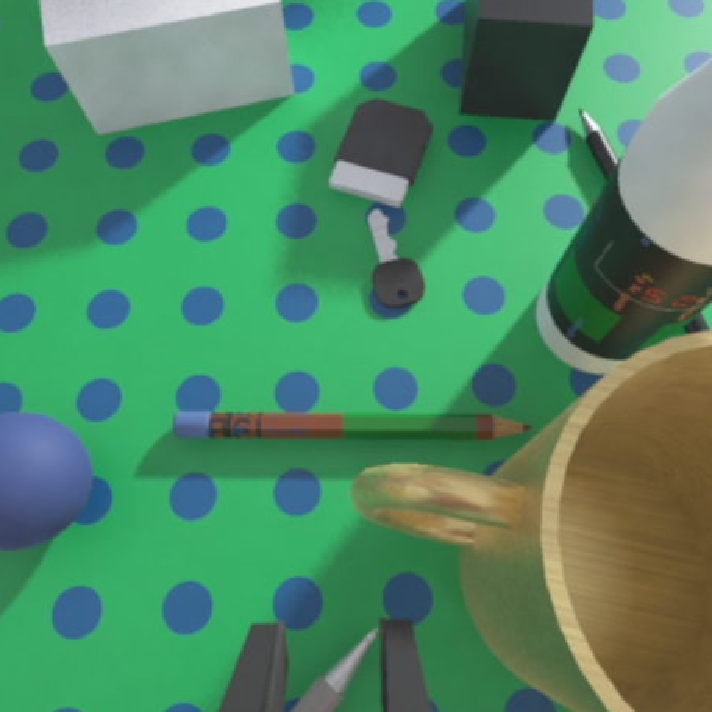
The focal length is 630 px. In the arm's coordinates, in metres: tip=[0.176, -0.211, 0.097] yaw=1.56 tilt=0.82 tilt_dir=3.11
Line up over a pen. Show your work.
Pen: pixel (317, 706)
Where the gripper would land if lowered vertically: (347, 616)
Offset right in the picture: about -0.009 m
Offset up in the picture: about -0.024 m
Picture right, in the arm's axes = (cos(yaw), sin(yaw)) = (cos(1.56), sin(1.56)) = (0.011, 1.000)
Picture up, in the arm's axes = (-sin(yaw), cos(yaw)) = (-1.000, 0.011)
Move = offset right * picture right + offset up * picture up = -0.009 * (0.011, 1.000) + (-0.024) * (-1.000, 0.011) = (0.024, -0.009) m
Goal = tip + move = (0.176, -0.211) + (0.024, -0.009) = (0.200, -0.220) m
Length of the move = sqrt(0.024^2 + (-0.009)^2) = 0.026 m
Lined up to begin with (within 0.02 m)? 0.026 >= 0.02, so no
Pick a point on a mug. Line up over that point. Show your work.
Mug: pixel (647, 556)
Where the gripper would land if lowered vertically: (347, 616)
Offset right in the picture: about 0.099 m
Offset up in the picture: about 0.016 m
Picture right, in the arm's axes = (cos(yaw), sin(yaw)) = (cos(1.56), sin(1.56)) = (0.011, 1.000)
Picture up, in the arm's axes = (-sin(yaw), cos(yaw)) = (-1.000, 0.011)
Move = offset right * picture right + offset up * picture up = 0.099 * (0.011, 1.000) + 0.016 * (-1.000, 0.011) = (-0.015, 0.099) m
Goal = tip + move = (0.176, -0.211) + (-0.015, 0.099) = (0.161, -0.112) m
Length of the move = sqrt((-0.015)^2 + 0.099^2) = 0.100 m
Lined up to begin with (within 0.02 m)? 0.100 >= 0.02, so no
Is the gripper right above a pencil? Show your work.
Pencil: pixel (342, 425)
Where the gripper would land if lowered vertically: (347, 616)
Offset right in the picture: about 0.000 m
Offset up in the picture: about 0.062 m
Picture right, in the arm's axes = (cos(yaw), sin(yaw)) = (cos(1.56), sin(1.56)) = (0.011, 1.000)
Picture up, in the arm's axes = (-sin(yaw), cos(yaw)) = (-1.000, 0.011)
Move = offset right * picture right + offset up * picture up = 0.000 * (0.011, 1.000) + 0.062 * (-1.000, 0.011) = (-0.062, 0.001) m
Goal = tip + move = (0.176, -0.211) + (-0.062, 0.001) = (0.114, -0.210) m
Length of the move = sqrt((-0.062)^2 + 0.001^2) = 0.062 m
Lined up (within 0.02 m)? 0.062 >= 0.02, so no
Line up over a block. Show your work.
Block: pixel (163, 22)
Where the gripper would land if lowered vertically: (347, 616)
Offset right in the picture: about -0.062 m
Offset up in the picture: about 0.203 m
Picture right, in the arm's axes = (cos(yaw), sin(yaw)) = (cos(1.56), sin(1.56)) = (0.011, 1.000)
Picture up, in the arm's axes = (-sin(yaw), cos(yaw)) = (-1.000, 0.011)
Move = offset right * picture right + offset up * picture up = -0.062 * (0.011, 1.000) + 0.203 * (-1.000, 0.011) = (-0.204, -0.060) m
Goal = tip + move = (0.176, -0.211) + (-0.204, -0.060) = (-0.028, -0.271) m
Length of the move = sqrt((-0.204)^2 + (-0.060)^2) = 0.213 m
Lined up to begin with (within 0.02 m)? 0.213 >= 0.02, so no
